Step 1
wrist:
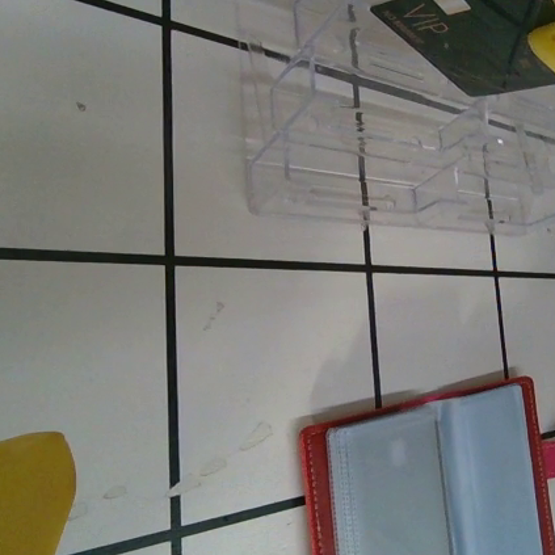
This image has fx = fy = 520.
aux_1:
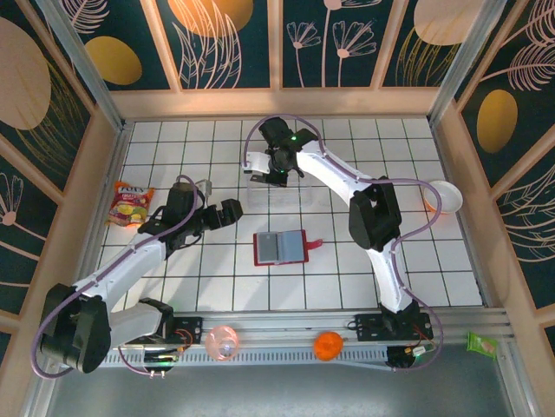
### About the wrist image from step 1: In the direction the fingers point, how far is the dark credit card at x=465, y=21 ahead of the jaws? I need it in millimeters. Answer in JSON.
{"result_mm": 127}

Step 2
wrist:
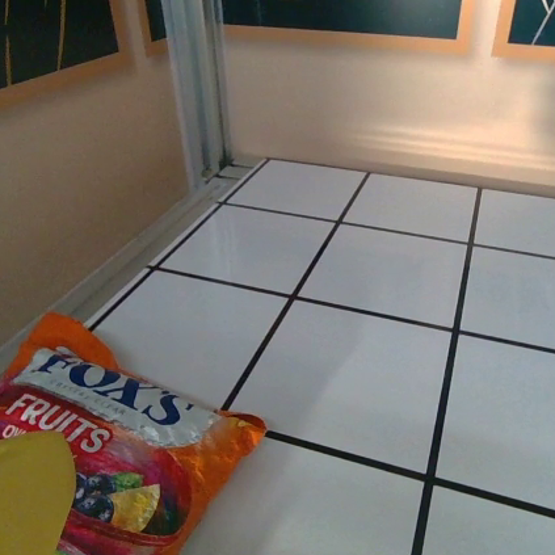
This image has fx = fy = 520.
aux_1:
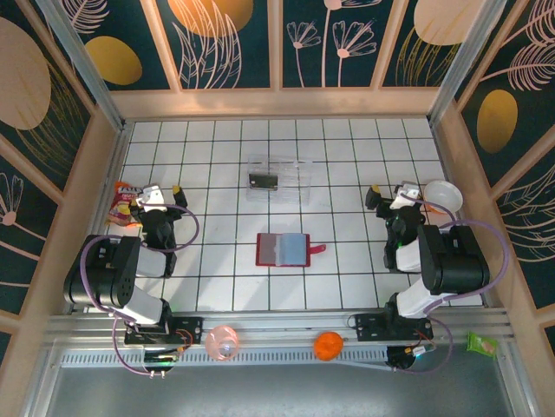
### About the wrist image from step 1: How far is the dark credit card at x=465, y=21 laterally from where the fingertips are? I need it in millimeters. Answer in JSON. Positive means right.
{"right_mm": 47}

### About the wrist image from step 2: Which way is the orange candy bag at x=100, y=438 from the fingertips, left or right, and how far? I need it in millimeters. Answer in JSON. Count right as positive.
{"right_mm": -83}

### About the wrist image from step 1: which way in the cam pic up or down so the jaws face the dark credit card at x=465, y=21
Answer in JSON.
{"result": "up"}

